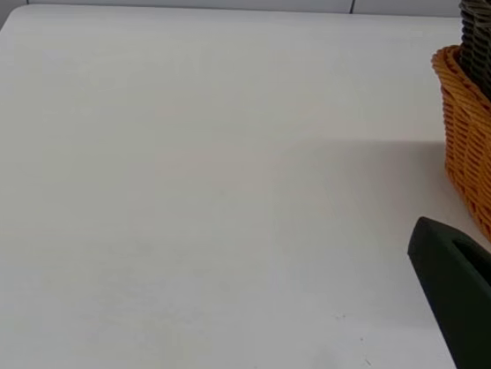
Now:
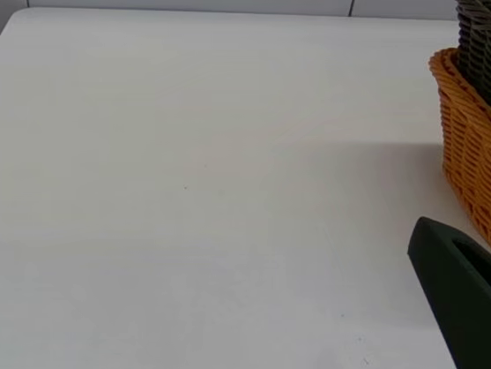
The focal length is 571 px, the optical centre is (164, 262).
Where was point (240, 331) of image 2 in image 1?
[240, 331]
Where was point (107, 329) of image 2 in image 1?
[106, 329]
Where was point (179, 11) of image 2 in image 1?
[179, 8]
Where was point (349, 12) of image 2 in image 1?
[350, 10]
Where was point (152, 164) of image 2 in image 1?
[151, 163]
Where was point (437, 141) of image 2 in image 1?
[440, 140]
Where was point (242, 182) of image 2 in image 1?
[243, 180]
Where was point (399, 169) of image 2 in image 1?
[402, 168]
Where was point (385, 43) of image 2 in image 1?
[387, 41]
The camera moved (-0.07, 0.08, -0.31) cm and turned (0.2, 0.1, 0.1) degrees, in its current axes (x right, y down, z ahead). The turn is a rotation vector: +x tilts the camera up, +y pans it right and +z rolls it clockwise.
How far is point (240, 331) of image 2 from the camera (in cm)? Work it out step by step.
In image 1: (240, 331)
Lens distortion: small
Corrected for the turn = (240, 331) rotated by (-0.2, -0.1, -0.1) degrees = (239, 333)
Shift in y = 333 - 331 = 2 px, too small to triangulate
Depth by eye ≈ 35.1 cm
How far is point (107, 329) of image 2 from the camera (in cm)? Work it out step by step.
In image 1: (106, 329)
Lens distortion: small
Corrected for the turn = (106, 329) rotated by (-0.2, -0.1, -0.1) degrees = (105, 331)
Shift in x = 105 - 107 = -2 px, too small to triangulate
Depth by eye ≈ 35.0 cm
